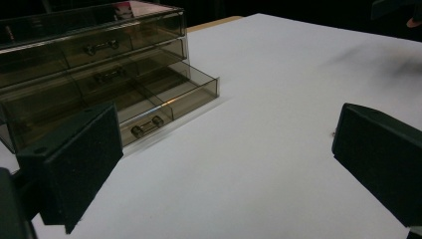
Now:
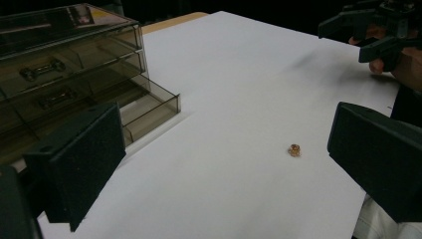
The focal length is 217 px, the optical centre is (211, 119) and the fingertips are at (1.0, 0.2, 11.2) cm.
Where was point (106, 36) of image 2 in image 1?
[153, 21]
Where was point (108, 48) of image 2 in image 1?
[155, 32]
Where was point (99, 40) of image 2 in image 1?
[147, 24]
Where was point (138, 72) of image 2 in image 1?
[180, 59]
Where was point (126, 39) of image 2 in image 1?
[170, 27]
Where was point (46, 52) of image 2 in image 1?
[103, 30]
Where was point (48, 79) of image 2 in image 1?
[103, 55]
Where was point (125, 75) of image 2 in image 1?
[167, 61]
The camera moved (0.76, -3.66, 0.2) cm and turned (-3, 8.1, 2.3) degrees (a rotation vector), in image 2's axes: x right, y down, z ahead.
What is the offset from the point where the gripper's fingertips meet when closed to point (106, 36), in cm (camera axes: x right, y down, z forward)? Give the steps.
Same point in image 1: (153, 21)
Lens distortion: small
Without the rotation = (153, 21) rotated by (3, -8.1, -2.3) degrees = (112, 5)
Parallax in y = 5 - 36 = -31 px
Pixels from centre = 5 - 119 = -114 px
Depth = (focal length * move down - pixels from centre * move ahead) / parallax = (217 * (-3.66) - (-114) * 0.2) / (-31) = (-794.22 - (-22.8)) / (-31) = -771.42 / (-31) = 24.9 cm
Right of the camera: about -12.1 cm
Down from the camera: about -9.7 cm
From the fingertips = (right, down, depth) - fingertips = (-12.1, -9.7, 24.9) - (1.0, 0.2, 11.2) = (-13.1, -9.9, 13.7) cm
Between the fingers? no
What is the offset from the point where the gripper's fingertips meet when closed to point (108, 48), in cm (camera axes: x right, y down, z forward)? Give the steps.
Same point in image 1: (155, 32)
Lens distortion: small
Without the rotation = (155, 32) rotated by (3, -8.1, -2.3) degrees = (115, 17)
Parallax in y = 17 - 48 = -31 px
Pixels from centre = 17 - 119 = -102 px
Depth = (focal length * move down - pixels from centre * move ahead) / parallax = (217 * (-3.66) - (-102) * 0.2) / (-31) = (-794.22 - (-20.4)) / (-31) = -773.82 / (-31) = 25.0 cm
Right of the camera = (x - centre x) * depth / focal length = (108 - 211) * 25.0 / 217 = -11.9 cm
Down from the camera = (y - centre y) * depth / focal length = (48 - 119) * 25.0 / 217 = -8.2 cm
From the fingertips = (right, down, depth) - fingertips = (-11.9, -8.2, 25.0) - (1.0, 0.2, 11.2) = (-12.9, -8.4, 13.8) cm
Between the fingers? no
